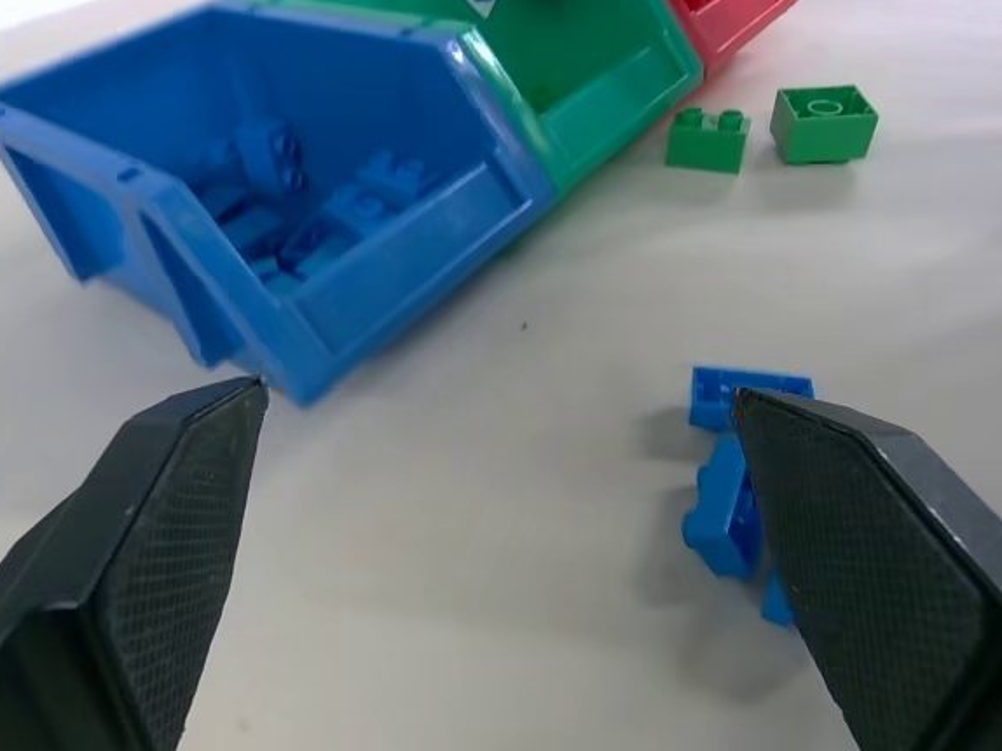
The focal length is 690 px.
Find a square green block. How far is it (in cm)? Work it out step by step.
Position in the image: (823, 124)
Opposite edges: (770, 124), (877, 124)
Span in pixels = 877 - 770 = 107 px
True span: about 4.3 cm
Depth = focal length * true span / span in pixels = 690 * 4.3 / 107 = 27.7 cm
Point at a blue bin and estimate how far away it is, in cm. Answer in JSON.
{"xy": [283, 172], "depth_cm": 31.0}
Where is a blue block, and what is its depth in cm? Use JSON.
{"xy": [721, 530], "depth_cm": 15.8}
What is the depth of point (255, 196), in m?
0.306
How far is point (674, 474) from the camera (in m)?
0.185
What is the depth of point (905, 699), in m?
0.065
